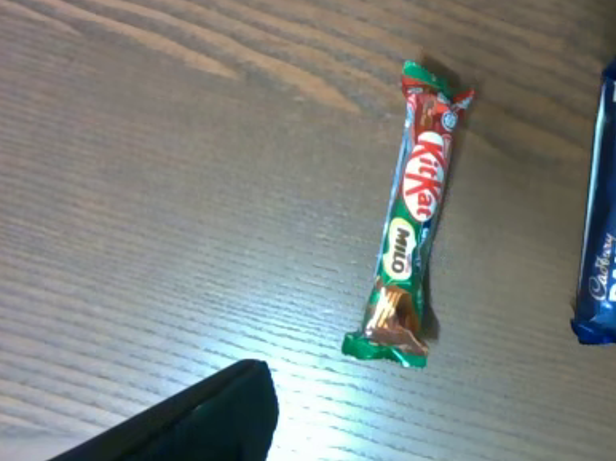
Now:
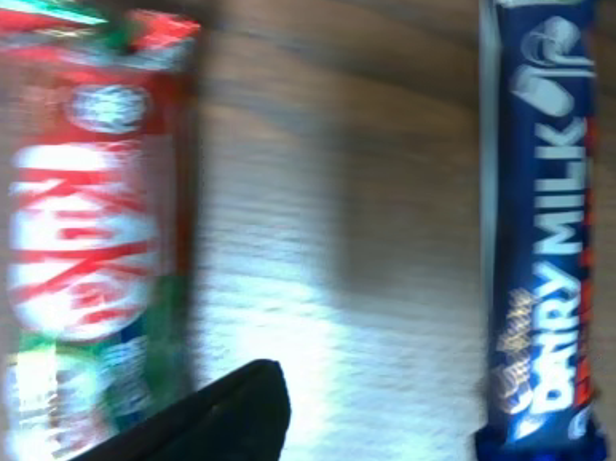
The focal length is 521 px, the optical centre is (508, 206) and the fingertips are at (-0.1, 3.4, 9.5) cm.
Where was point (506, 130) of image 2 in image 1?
[610, 155]
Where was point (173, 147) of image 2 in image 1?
[453, 144]
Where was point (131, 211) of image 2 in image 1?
[441, 166]
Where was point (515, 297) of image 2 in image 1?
[608, 236]
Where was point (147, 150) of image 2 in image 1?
[451, 142]
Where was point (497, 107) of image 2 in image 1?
[601, 146]
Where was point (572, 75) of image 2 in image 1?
out of view
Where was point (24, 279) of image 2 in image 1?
[402, 186]
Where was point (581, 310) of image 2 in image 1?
out of view
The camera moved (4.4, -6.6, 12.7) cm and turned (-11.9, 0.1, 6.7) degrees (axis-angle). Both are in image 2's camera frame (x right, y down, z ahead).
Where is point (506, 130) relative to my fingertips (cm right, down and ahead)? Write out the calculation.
Same point in image 1: (610, 155)
Lens distortion: small
With the camera's turn undone = (610, 155) rotated by (11.9, -0.1, -6.7) degrees = (600, 30)
Parallax in y = 30 - 130 = -100 px
Pixels from centre = 30 - 206 = -176 px
Depth = (focal length * move down - pixels from centre * move ahead) / parallax = (521 * (-6.6) - (-176) * 12.7) / (-100) = (-3438.6 - (-2235.2)) / (-100) = -1203.4 / (-100) = 12.0 cm
Right of the camera = (x - centre x) * depth / focal length = (506 - 508) * 12.0 / 521 = 0.0 cm
Down from the camera = (y - centre y) * depth / focal length = (130 - 206) * 12.0 / 521 = -1.8 cm
Offset = (right, down, depth) - fingertips = (0.0, -1.8, 12.0) - (-0.1, 3.4, 9.5) = (0.1, -5.2, 2.5) cm
Between the fingers? no
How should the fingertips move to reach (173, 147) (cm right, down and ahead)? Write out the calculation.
Same point in image 1: (453, 144)
Lens distortion: small
With the camera's turn undone = (453, 144) rotated by (11.9, -0.1, -6.7) degrees = (436, 37)
Parallax in x = 436 - 173 = 263 px
Pixels from centre = 436 - 508 = -72 px
Depth = (focal length * move right - pixels from centre * move ahead) / parallax = (521 * 4.4 - (-72) * 12.7) / 263 = (2292.4 - (-914.4)) / 263 = 3206.8 / 263 = 12.2 cm
Right of the camera ≈ -8.0 cm
Down from the camera ≈ -1.4 cm
Offset = (right, down, depth) - fingertips = (-8.0, -1.4, 12.2) - (-0.1, 3.4, 9.5) = (-7.9, -4.8, 2.7) cm
Between the fingers? no
